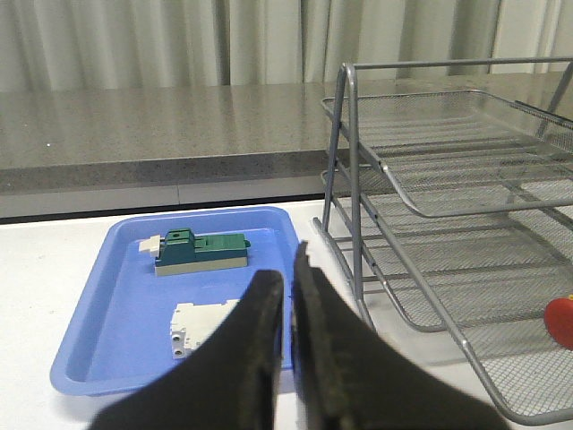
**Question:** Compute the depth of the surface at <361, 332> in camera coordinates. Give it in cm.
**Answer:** 8.1 centimeters.

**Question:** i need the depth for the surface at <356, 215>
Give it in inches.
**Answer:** 19.0 inches.

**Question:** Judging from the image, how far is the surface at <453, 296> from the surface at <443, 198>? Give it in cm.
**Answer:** 15.3 centimeters.

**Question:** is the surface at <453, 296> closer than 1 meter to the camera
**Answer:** Yes.

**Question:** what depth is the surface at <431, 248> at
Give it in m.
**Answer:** 0.600 meters.

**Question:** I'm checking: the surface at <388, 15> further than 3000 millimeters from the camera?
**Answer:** No.

